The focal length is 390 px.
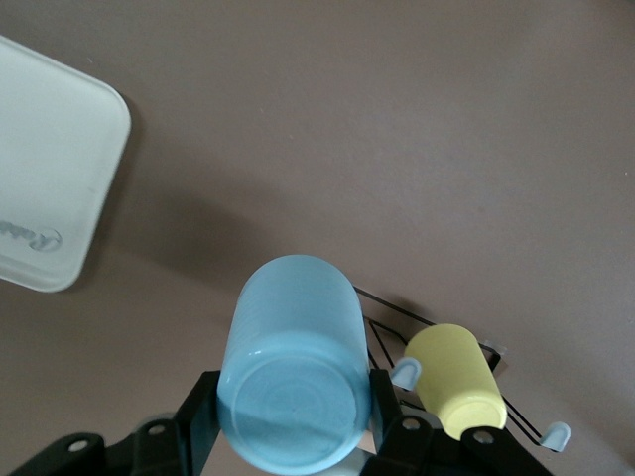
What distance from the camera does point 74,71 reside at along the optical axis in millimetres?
359

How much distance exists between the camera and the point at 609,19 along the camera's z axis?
402mm

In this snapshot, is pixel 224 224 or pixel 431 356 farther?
pixel 224 224

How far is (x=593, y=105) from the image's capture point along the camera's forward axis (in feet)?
1.38

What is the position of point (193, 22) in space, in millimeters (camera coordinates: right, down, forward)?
(-120, -209, 362)

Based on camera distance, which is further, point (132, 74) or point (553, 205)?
point (553, 205)

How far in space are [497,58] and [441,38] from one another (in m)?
0.07

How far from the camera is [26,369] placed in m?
0.42

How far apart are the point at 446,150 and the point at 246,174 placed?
8.50 inches

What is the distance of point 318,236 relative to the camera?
42.1 centimetres

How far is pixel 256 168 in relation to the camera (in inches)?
15.68

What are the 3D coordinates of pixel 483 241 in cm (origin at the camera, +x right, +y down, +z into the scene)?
(18.8, -0.1, 44.3)

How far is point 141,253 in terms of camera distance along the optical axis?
40.5cm

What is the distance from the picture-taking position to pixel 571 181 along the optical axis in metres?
0.44

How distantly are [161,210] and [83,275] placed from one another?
109 mm

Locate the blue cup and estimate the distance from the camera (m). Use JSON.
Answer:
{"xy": [293, 372], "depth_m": 0.131}

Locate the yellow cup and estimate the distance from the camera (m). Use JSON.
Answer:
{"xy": [455, 381], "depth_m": 0.324}

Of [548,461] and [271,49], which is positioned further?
[548,461]

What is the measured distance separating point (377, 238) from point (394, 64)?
18.1cm
